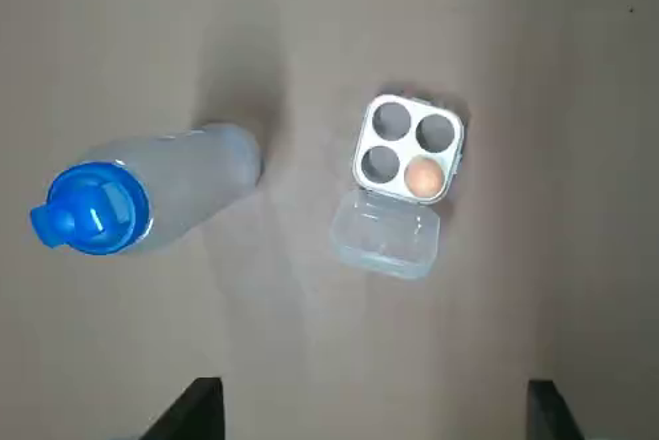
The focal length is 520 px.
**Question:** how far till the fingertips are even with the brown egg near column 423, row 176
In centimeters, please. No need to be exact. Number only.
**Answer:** 38

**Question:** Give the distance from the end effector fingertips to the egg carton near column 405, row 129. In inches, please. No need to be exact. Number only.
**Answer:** 17

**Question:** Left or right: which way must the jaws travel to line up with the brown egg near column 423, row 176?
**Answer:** right

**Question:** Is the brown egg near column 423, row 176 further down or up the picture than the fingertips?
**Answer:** up

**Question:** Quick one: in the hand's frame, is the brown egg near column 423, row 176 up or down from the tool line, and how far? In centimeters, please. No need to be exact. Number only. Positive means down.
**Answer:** -5

